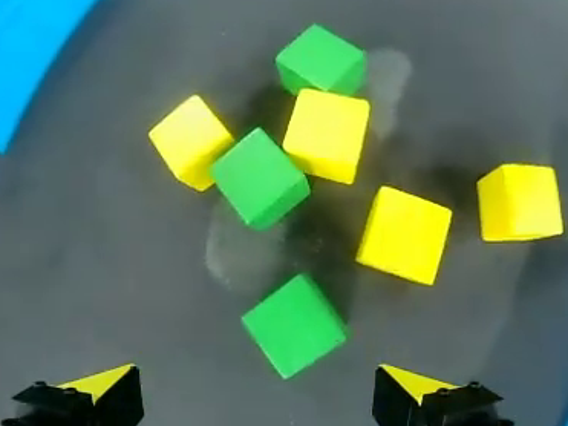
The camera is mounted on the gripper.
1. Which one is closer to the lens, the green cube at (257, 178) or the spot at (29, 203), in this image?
the green cube at (257, 178)
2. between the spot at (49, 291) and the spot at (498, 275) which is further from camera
the spot at (49, 291)
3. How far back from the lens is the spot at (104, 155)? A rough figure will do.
roughly 0.18 m
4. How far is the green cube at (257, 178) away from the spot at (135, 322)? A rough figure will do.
roughly 0.10 m
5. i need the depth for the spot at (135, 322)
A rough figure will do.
roughly 0.16 m
